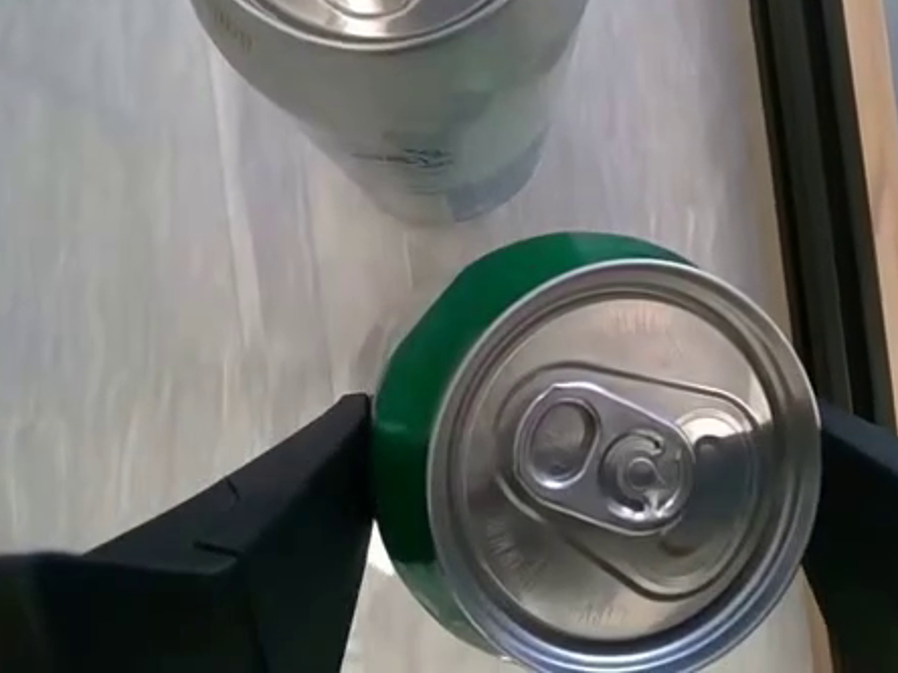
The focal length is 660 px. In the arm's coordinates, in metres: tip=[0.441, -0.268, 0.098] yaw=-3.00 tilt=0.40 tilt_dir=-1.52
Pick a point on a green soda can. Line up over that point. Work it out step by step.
Green soda can: pixel (605, 473)
Going straight down, the gripper lands at: (576, 422)
Gap right in the picture ≈ 0.000 m
Gap up in the picture ≈ -0.002 m
Picture right, in the arm's axes = (cos(yaw), sin(yaw)) = (cos(-3.00), sin(-3.00)) = (-0.990, -0.141)
Picture up, in the arm's axes = (-sin(yaw), cos(yaw)) = (0.141, -0.990)
Move = gap right · picture right + gap up · picture up = 0.000 · (-0.990, -0.141) + (-0.002) · (0.141, -0.990) = (0.000, 0.002) m
New position = tip + move = (0.441, -0.268) + (0.000, 0.002) = (0.441, -0.266) m
Length of the move = √(0.000² + 0.002²) = 0.002 m
Already lined up (within 0.02 m)? 0.002 < 0.02, so yes
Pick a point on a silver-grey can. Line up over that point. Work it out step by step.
Silver-grey can: pixel (395, 47)
Going straight down, the gripper lands at: (576, 422)
Gap right in the picture ≈ -0.027 m
Gap up in the picture ≈ 0.055 m
Picture right, in the arm's axes = (cos(yaw), sin(yaw)) = (cos(-3.00), sin(-3.00)) = (-0.990, -0.141)
Picture up, in the arm's axes = (-sin(yaw), cos(yaw)) = (0.141, -0.990)
Move = gap right · picture right + gap up · picture up = -0.027 · (-0.990, -0.141) + 0.055 · (0.141, -0.990) = (0.034, -0.051) m
New position = tip + move = (0.441, -0.268) + (0.034, -0.051) = (0.475, -0.319) m
Length of the move = √(0.034² + (-0.051)²) = 0.061 m
Already lined up (within 0.02 m)? 0.061 ≥ 0.02, so no
